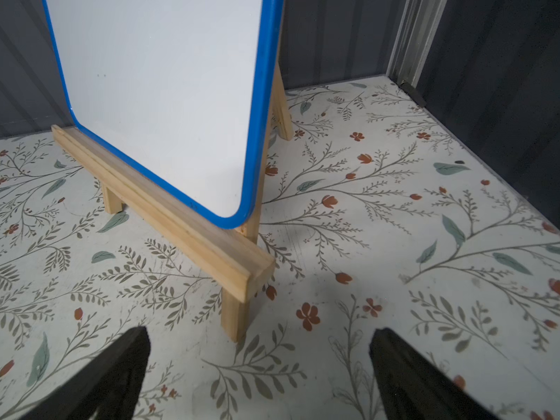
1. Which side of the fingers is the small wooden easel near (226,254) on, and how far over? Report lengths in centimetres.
left: 1.6 centimetres
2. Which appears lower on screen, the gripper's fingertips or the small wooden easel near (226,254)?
the gripper's fingertips
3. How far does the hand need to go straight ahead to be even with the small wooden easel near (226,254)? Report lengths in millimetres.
19 millimetres
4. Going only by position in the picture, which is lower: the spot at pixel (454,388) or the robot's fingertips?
the spot at pixel (454,388)
